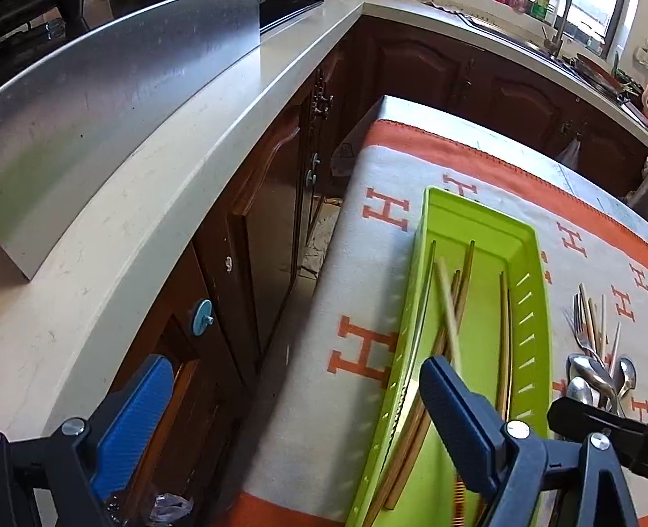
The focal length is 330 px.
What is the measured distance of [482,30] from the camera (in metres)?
0.71

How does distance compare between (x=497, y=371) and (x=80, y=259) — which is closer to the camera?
(x=80, y=259)

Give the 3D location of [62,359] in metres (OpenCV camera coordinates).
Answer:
(-0.109, 0.040, 0.102)

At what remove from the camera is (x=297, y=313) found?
2.618 feet

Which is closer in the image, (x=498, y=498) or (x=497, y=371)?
(x=498, y=498)

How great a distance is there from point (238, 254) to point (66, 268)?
24.9 centimetres

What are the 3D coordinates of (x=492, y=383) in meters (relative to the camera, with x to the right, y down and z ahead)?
(0.132, 0.091, 0.221)

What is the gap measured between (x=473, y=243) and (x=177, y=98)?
28.7 cm

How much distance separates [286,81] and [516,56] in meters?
0.79

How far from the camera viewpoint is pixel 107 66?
0.13 meters

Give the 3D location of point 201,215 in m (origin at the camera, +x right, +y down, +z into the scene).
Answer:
(-0.078, -0.031, 0.199)

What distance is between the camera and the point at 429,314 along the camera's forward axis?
0.25m

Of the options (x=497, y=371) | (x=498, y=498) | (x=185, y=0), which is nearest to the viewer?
(x=498, y=498)

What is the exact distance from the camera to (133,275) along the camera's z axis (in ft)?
0.46

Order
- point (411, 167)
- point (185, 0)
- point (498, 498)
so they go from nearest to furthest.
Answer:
point (498, 498) → point (185, 0) → point (411, 167)

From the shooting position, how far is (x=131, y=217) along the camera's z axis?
151 millimetres

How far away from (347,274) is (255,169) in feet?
0.61

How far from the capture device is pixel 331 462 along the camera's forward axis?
179 mm

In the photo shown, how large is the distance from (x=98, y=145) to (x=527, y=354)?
0.33 m

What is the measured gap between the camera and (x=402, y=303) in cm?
25.5

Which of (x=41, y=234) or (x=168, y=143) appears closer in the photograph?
(x=41, y=234)

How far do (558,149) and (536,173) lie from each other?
622mm

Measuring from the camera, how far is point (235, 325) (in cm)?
41.9
